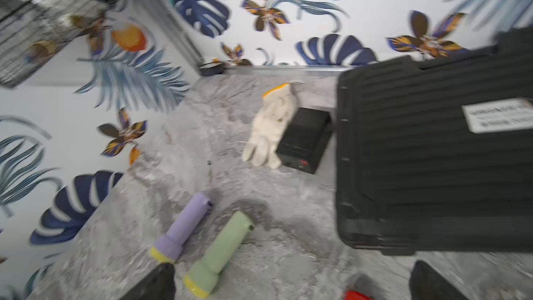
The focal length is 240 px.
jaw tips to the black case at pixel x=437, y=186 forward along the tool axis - 153 mm
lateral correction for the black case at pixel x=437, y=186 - Right
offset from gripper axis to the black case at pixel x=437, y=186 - 156 mm right and 73 mm down
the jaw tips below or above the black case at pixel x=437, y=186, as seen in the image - Below
